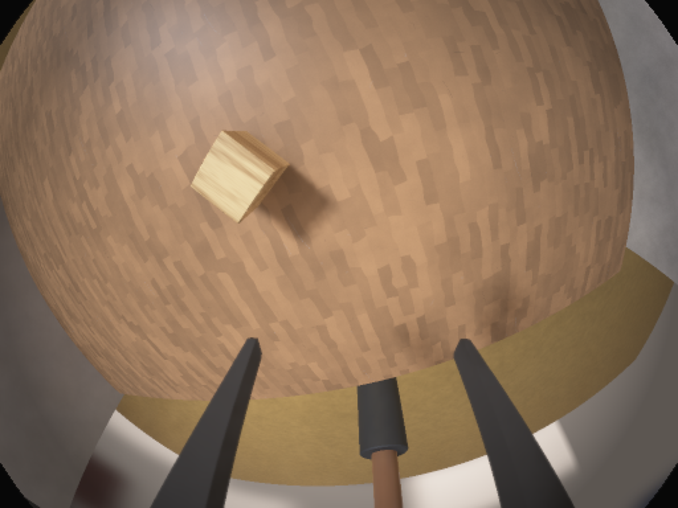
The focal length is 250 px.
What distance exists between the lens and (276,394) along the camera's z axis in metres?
0.278

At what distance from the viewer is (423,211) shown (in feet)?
0.560

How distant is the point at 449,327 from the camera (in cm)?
22.1

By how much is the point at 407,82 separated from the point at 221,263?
0.647ft

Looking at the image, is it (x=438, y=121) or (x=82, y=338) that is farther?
(x=82, y=338)

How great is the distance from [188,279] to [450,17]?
306 millimetres

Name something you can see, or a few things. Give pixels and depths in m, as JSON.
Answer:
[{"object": "cube", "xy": [237, 173], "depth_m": 0.123}]

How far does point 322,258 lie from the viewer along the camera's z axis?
0.189m

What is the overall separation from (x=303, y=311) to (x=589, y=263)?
0.337m

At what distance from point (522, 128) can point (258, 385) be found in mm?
381

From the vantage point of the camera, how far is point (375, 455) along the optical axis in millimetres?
329

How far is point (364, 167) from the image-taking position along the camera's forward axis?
0.158 metres

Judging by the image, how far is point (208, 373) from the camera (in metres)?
0.267

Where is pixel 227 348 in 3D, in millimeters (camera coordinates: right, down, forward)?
(-123, 104, 240)

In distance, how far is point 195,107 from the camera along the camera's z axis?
0.136m

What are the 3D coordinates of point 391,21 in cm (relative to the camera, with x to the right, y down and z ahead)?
(3.5, -15.5, 11.0)

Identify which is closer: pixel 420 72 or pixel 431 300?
pixel 420 72

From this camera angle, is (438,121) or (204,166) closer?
(204,166)
